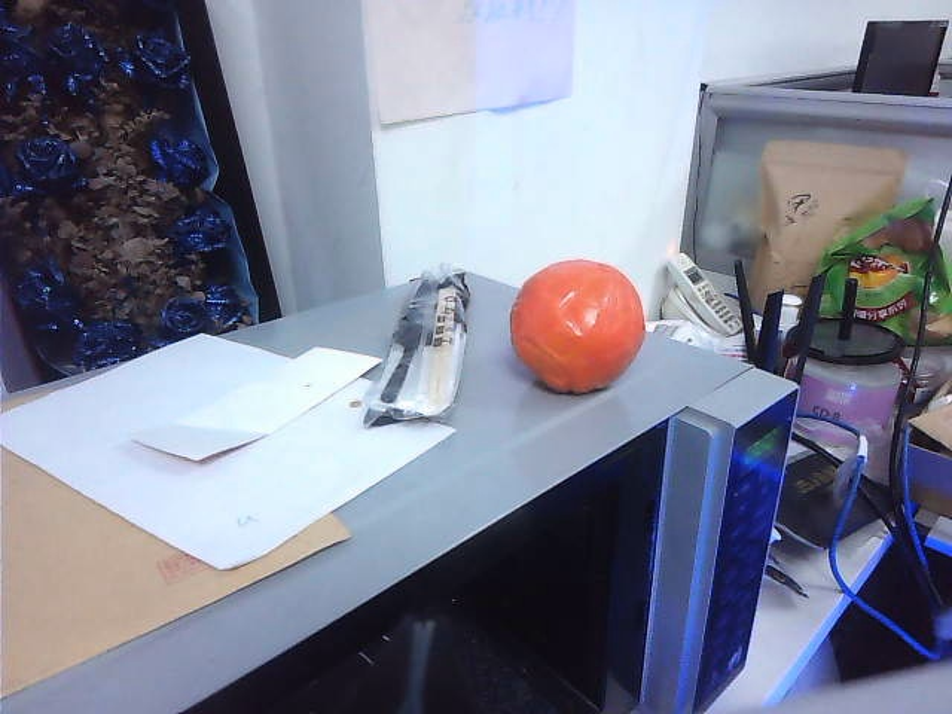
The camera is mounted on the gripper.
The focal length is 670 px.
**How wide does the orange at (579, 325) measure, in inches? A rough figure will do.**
3 inches wide.

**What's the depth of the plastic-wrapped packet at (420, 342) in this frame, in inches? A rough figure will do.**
The camera is 17 inches from the plastic-wrapped packet at (420, 342).

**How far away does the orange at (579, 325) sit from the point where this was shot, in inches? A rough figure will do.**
The depth is 14 inches.

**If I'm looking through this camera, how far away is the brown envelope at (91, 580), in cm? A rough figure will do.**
26 centimetres, roughly.

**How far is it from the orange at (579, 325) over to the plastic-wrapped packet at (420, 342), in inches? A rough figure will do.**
Roughly 5 inches in a straight line.

